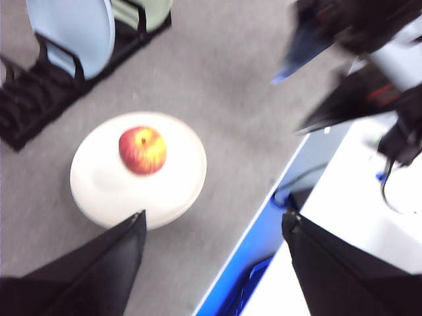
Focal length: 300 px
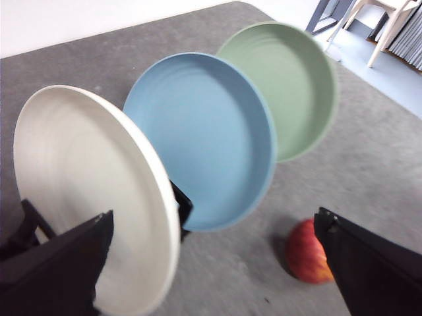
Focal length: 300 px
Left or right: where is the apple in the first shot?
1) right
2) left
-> 2
